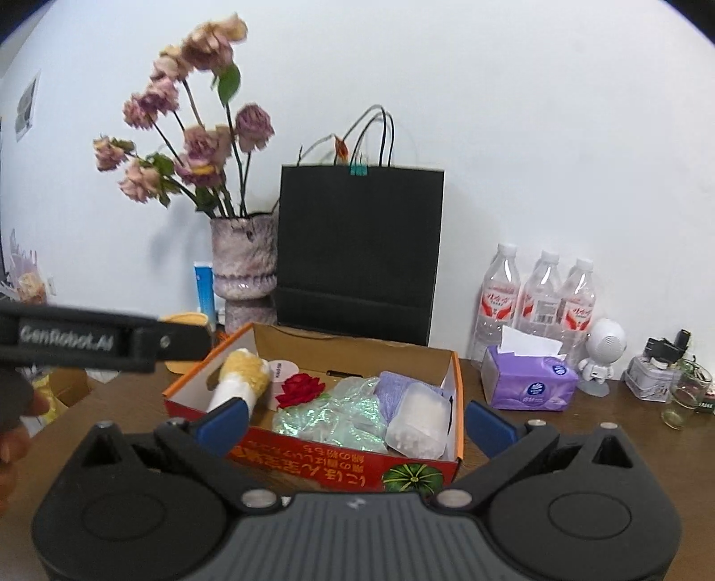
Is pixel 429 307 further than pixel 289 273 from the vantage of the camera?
No

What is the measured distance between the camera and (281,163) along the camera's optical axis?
0.583 meters

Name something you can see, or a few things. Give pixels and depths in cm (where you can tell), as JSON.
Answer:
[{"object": "glass", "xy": [686, 395]}, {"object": "clear plastic pack", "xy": [420, 420]}, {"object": "purple tissue pack", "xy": [529, 384], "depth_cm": 42.9}]

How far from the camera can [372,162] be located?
0.535m

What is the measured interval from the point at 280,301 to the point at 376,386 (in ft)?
0.767

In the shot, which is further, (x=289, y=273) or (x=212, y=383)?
(x=289, y=273)

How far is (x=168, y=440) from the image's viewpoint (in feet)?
0.236

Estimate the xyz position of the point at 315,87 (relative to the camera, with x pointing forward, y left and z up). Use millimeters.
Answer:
(505, 79, 440)

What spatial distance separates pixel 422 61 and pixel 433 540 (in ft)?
2.086

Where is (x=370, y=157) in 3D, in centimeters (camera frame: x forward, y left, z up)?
(53.3, -2.1, 29.0)

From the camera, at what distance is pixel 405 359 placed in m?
0.493

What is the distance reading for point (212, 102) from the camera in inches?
22.17

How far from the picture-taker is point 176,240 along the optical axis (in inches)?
28.61

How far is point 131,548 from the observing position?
3.5cm

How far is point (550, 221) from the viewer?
1.585 ft

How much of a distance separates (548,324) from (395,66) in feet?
1.709

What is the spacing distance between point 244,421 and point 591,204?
60.6 centimetres

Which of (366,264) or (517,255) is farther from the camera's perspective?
(517,255)
